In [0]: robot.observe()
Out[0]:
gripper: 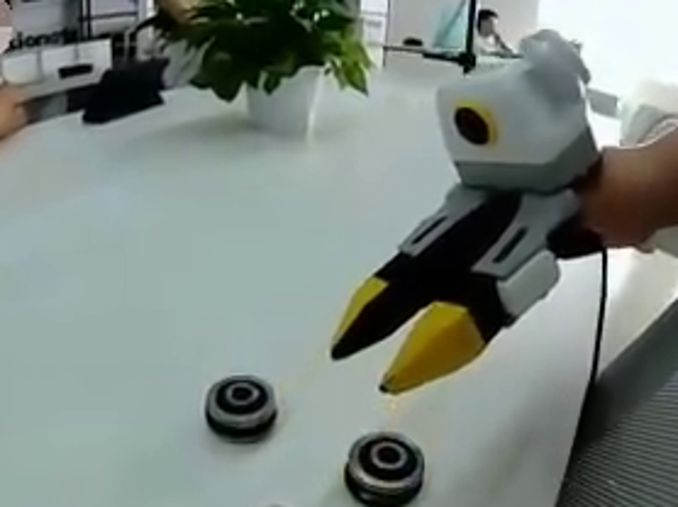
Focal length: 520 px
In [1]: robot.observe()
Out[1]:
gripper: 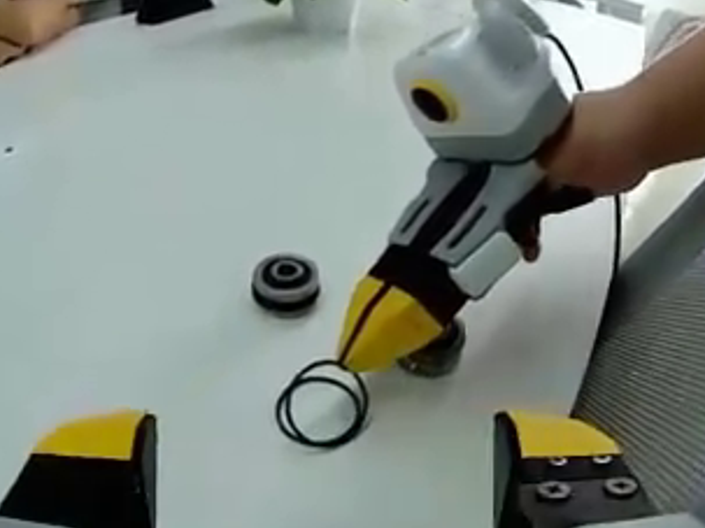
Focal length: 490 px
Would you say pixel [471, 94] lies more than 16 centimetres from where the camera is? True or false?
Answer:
true
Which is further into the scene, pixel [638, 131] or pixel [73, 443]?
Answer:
pixel [638, 131]
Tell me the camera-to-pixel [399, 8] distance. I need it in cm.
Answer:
114.6 centimetres
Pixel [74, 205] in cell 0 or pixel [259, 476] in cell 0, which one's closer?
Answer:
pixel [259, 476] in cell 0
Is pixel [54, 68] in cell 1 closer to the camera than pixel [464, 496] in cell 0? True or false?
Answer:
false
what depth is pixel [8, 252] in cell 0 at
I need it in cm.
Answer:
47.6 centimetres
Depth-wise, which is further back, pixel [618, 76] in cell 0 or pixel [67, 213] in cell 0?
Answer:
pixel [618, 76] in cell 0
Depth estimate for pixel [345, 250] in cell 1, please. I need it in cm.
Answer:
35.8 centimetres
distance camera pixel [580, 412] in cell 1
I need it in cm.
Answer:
27.7 centimetres
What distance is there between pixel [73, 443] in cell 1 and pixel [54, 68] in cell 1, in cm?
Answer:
85.4 centimetres
